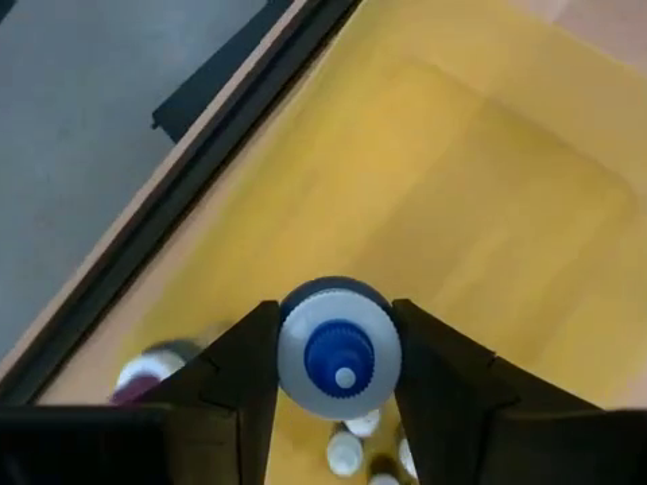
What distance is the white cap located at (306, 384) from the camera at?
About 9.4 centimetres.
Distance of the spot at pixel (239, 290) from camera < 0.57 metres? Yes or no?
Yes.
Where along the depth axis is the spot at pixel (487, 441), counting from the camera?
About 6.1 centimetres.
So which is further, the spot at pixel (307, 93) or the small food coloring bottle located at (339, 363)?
The spot at pixel (307, 93).
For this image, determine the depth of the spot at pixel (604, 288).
About 25.7 centimetres.
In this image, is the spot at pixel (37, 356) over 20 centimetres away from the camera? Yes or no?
Yes.
